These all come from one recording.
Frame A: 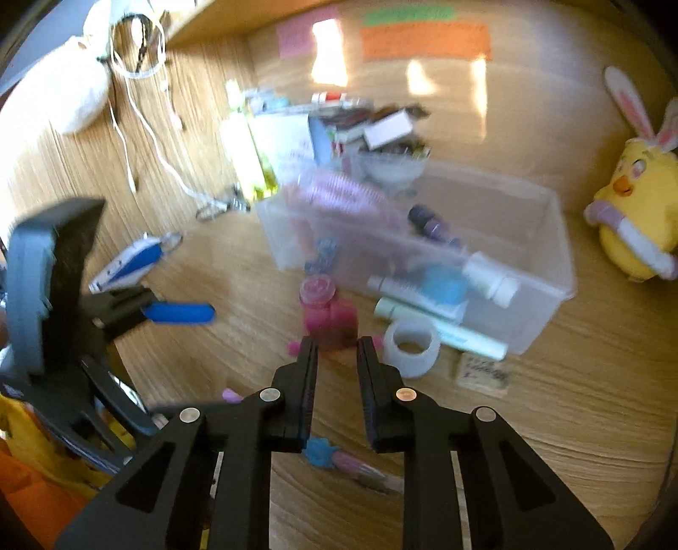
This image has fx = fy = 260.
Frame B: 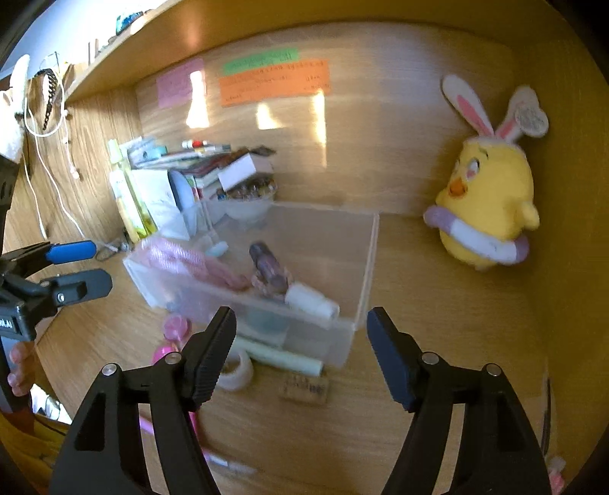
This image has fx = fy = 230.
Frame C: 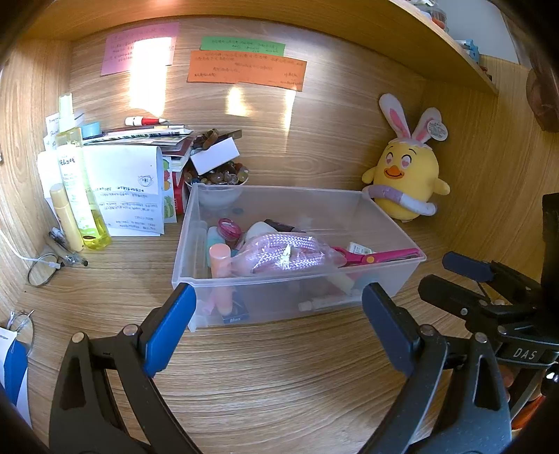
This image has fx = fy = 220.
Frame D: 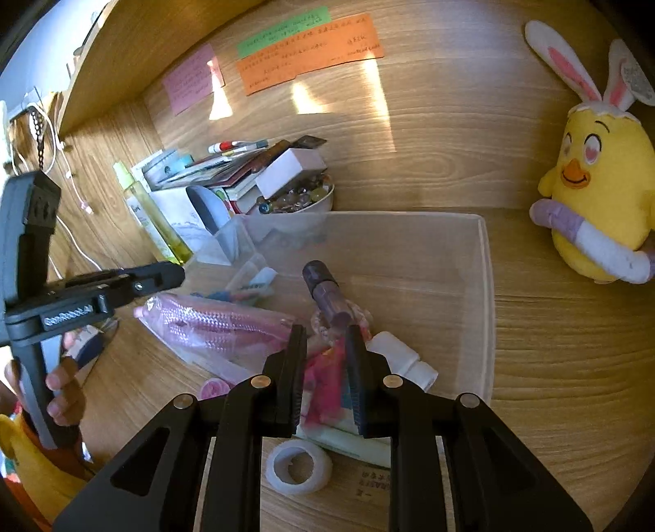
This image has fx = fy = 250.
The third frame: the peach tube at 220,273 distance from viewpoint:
14.5 centimeters.
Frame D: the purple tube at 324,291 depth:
21.1 centimeters.
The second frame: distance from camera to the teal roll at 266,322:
17.8 centimeters.
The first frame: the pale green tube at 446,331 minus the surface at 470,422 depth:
11.1 centimeters.
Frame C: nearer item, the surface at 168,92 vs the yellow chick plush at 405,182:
The surface at 168,92.
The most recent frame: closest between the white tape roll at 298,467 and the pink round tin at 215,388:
The white tape roll.
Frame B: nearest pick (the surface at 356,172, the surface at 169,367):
The surface at 169,367.
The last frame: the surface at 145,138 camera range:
37.5 centimeters.
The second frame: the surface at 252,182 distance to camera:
38.8 centimeters.
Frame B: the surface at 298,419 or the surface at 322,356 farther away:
The surface at 322,356.
